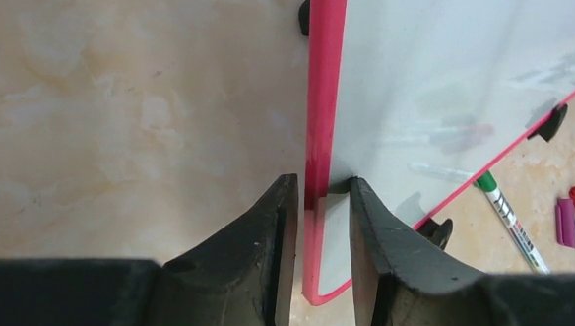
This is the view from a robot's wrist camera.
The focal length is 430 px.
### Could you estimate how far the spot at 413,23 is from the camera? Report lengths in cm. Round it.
12

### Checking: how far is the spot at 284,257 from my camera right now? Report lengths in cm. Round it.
12

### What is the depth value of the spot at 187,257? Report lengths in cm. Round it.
9

